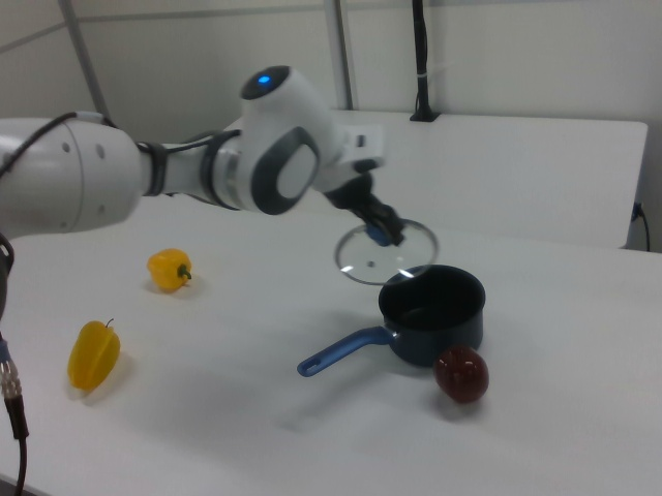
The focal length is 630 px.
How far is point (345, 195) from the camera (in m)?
0.88
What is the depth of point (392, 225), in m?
0.91
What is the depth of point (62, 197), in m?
0.56
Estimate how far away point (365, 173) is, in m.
0.89
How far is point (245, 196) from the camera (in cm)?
75.5
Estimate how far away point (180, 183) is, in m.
0.79
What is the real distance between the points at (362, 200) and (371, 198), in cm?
1.6
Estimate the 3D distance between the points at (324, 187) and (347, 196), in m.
0.04
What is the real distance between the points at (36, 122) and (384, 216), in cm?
47.9
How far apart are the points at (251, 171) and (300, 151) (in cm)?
6.5
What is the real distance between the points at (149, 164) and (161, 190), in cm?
4.1
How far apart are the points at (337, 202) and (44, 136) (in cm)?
43.0
